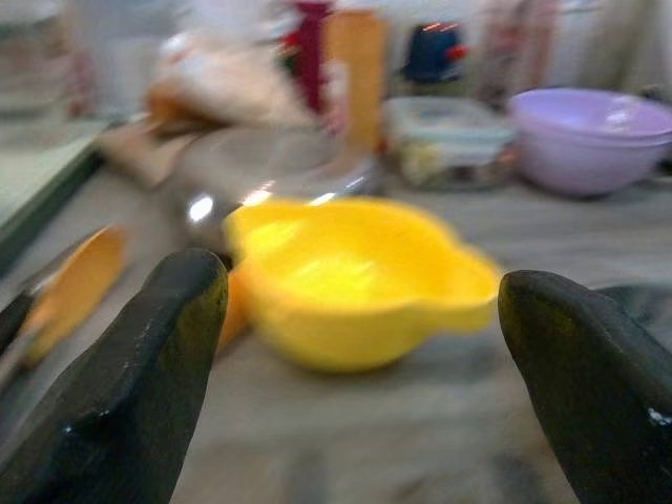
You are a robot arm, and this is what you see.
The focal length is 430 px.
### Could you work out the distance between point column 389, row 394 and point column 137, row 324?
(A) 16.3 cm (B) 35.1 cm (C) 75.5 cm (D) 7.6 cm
(A)

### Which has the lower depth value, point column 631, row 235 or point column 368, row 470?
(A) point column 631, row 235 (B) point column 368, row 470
(B)

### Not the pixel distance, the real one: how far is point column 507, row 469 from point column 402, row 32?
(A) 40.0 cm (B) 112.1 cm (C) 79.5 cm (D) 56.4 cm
(D)

